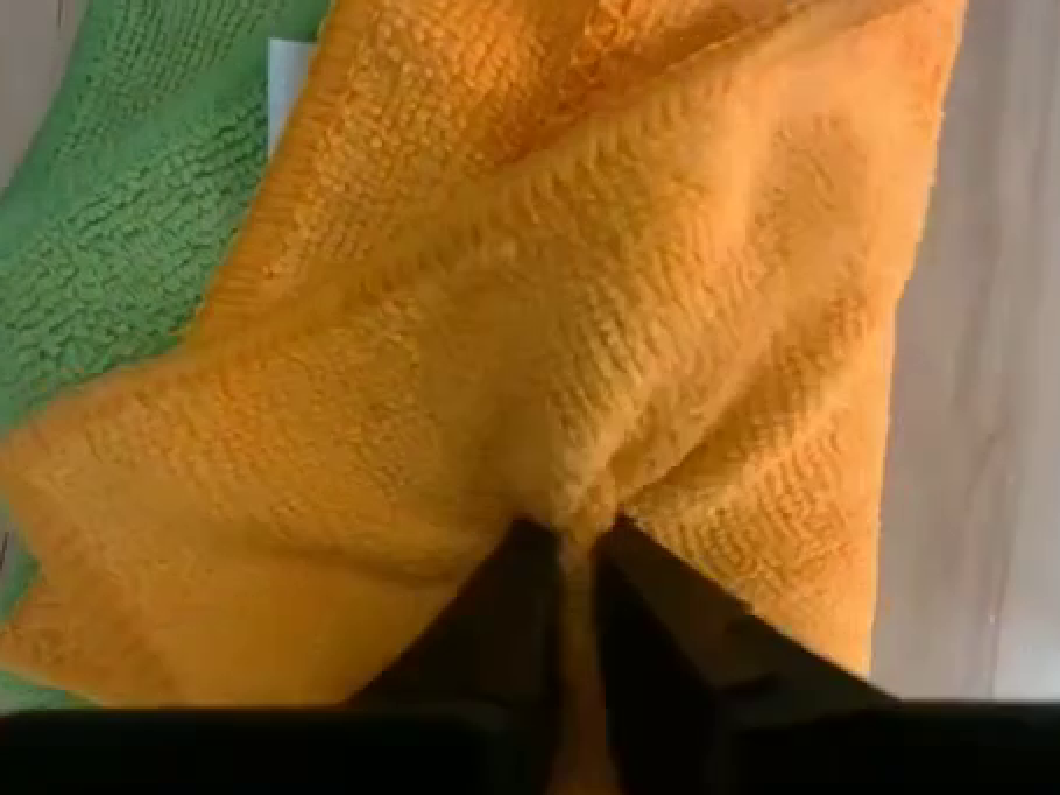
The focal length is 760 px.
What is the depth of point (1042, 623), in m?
0.149
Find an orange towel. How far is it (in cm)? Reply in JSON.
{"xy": [543, 322], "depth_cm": 10.2}
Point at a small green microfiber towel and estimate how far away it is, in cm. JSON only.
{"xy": [61, 292], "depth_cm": 11.0}
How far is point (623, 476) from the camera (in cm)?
10.6
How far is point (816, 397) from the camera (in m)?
0.109
